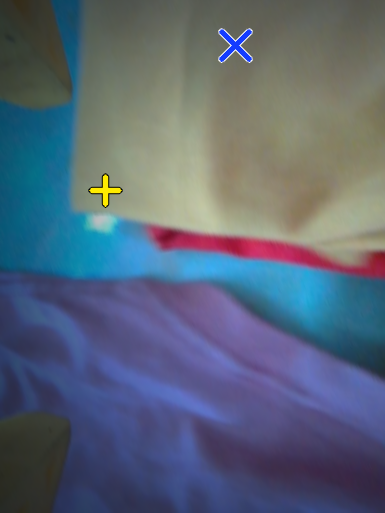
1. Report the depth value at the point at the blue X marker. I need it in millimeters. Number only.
115
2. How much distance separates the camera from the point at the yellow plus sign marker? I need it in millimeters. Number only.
153
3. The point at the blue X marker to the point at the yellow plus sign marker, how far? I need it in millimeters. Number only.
75
